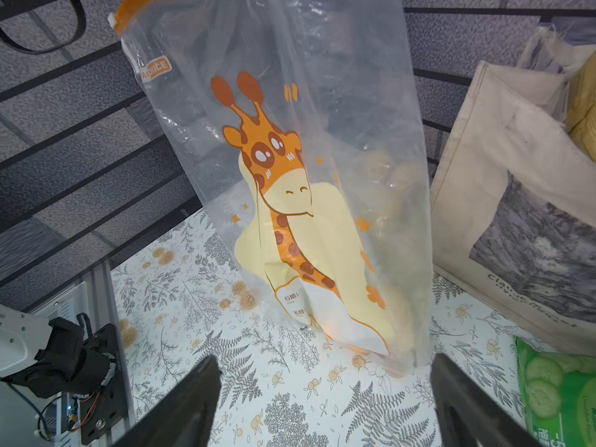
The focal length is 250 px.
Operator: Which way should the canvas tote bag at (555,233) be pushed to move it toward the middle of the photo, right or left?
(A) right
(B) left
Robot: B
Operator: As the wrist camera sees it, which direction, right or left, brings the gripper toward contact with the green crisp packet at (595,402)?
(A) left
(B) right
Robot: B
